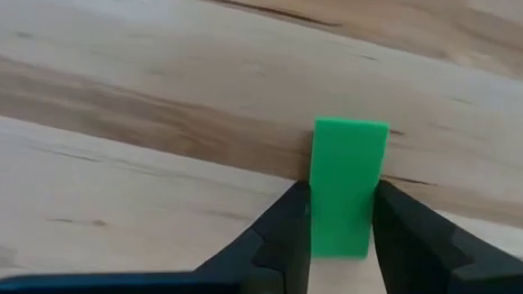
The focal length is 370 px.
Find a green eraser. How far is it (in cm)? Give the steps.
Location: (348, 139)
Edge pixels: (309, 185), (373, 191)
Apparent span = √((373 − 309)² + (191 − 185)²) = 64 px
Real span ≈ 1.7 cm
Distance from the camera = focal length × real span / apparent span = 370 × 1.7 / 64 = 9.8 cm
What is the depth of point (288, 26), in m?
0.084
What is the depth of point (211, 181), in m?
0.098
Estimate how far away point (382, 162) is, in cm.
9.7
